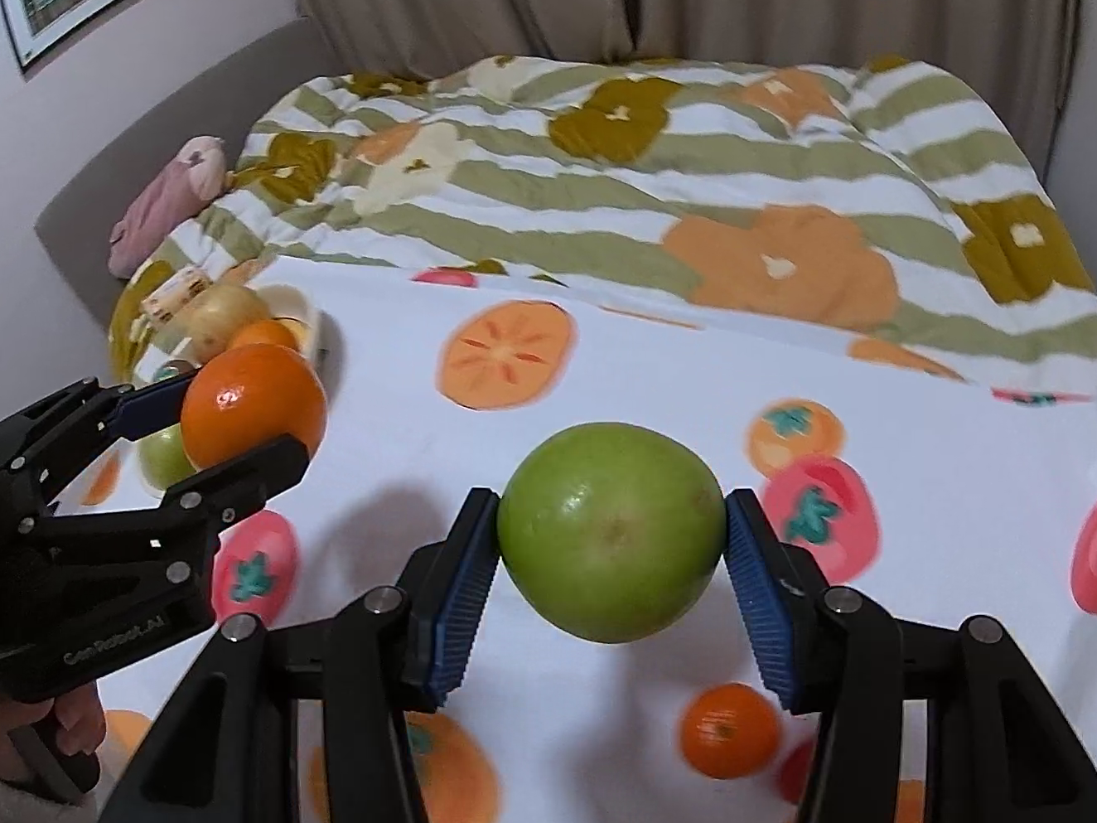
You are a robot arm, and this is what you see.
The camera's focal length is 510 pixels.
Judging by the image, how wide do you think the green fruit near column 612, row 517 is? For the green fruit near column 612, row 517, the width is 4.8 centimetres.
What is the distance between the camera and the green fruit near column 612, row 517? Measured from the camera, the green fruit near column 612, row 517 is 9.6 centimetres away.
